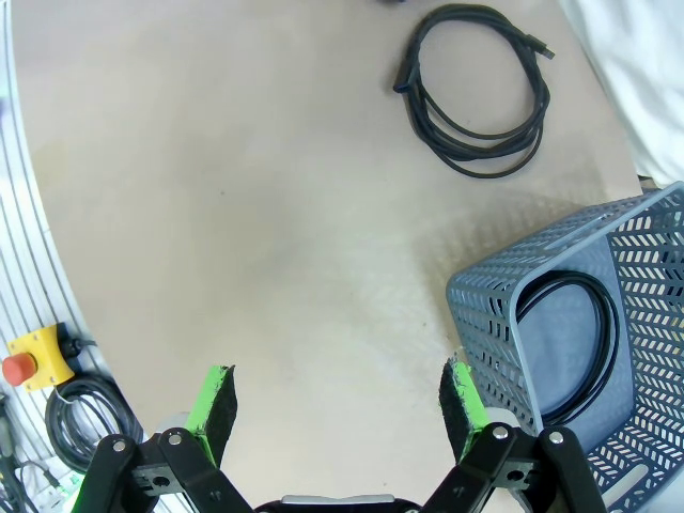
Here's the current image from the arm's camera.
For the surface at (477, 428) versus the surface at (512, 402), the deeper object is the surface at (512, 402).
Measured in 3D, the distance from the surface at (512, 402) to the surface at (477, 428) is 18.8 centimeters.
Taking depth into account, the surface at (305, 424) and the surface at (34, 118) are 39.8 centimeters apart.
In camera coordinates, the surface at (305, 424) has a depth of 32.3 centimeters.
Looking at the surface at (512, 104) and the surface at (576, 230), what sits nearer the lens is the surface at (576, 230).
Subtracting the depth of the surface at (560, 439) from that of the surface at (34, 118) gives 19.1 centimeters.
